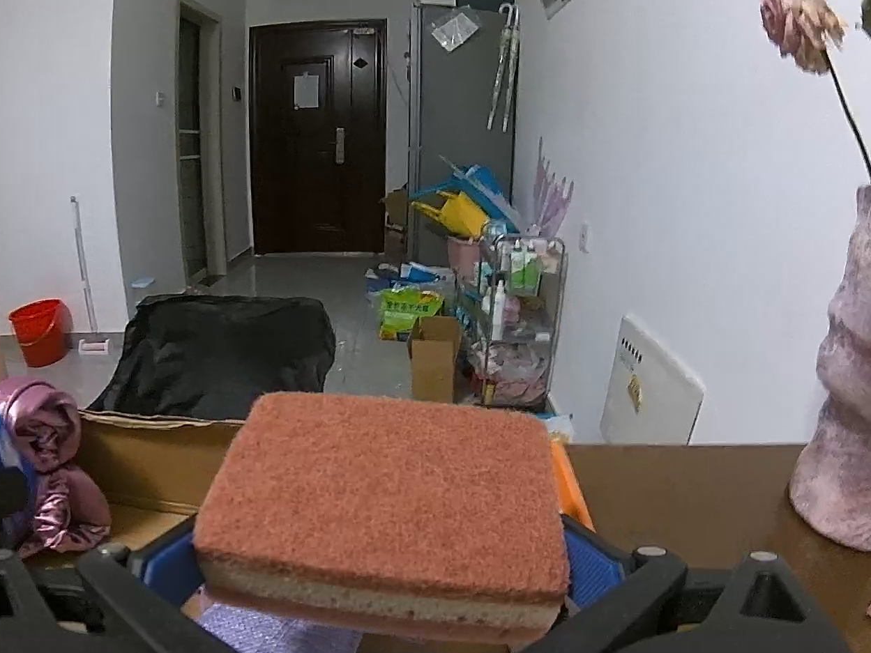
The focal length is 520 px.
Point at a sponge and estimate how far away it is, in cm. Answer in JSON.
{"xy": [405, 518], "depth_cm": 11.8}
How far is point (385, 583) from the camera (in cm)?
10.7
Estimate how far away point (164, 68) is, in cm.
237.6
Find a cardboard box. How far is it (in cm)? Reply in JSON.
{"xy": [436, 336], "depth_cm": 196.7}
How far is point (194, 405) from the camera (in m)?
1.086
